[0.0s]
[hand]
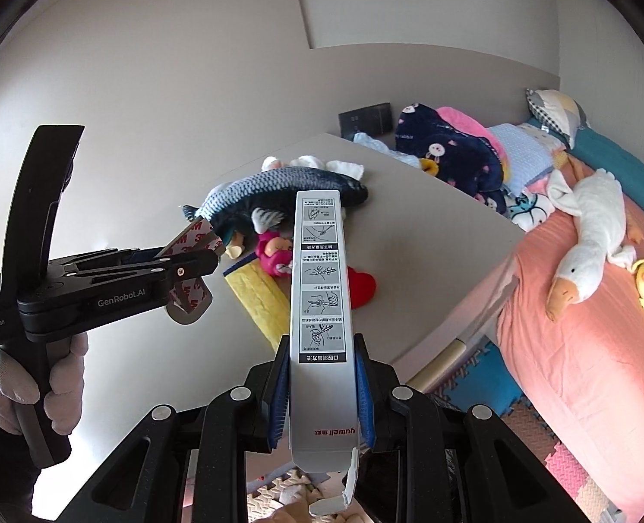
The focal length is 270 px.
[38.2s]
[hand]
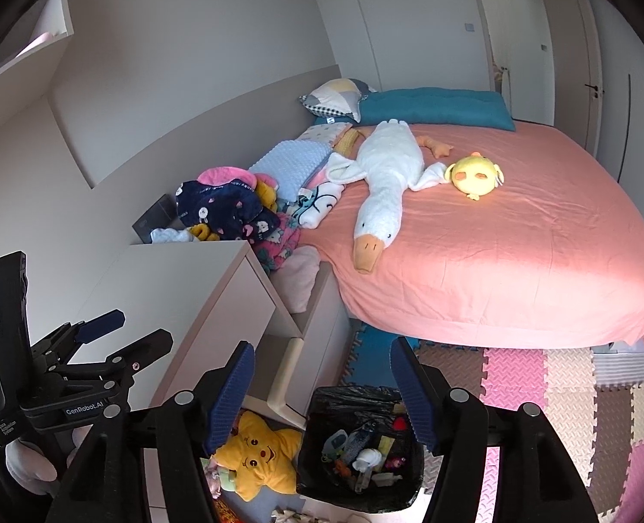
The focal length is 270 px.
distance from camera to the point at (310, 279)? 30 in
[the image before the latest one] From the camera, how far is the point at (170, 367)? 9 in
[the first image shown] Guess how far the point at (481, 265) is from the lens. 10 in
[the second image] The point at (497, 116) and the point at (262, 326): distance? 71 in
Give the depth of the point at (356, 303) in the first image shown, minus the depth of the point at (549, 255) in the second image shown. -13 in
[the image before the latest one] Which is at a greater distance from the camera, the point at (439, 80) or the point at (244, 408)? the point at (439, 80)
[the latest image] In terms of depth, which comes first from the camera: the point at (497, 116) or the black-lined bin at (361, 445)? the black-lined bin at (361, 445)
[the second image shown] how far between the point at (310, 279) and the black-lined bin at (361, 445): 23 in
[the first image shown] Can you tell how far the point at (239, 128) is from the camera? 19 in
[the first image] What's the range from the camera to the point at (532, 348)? 22 in
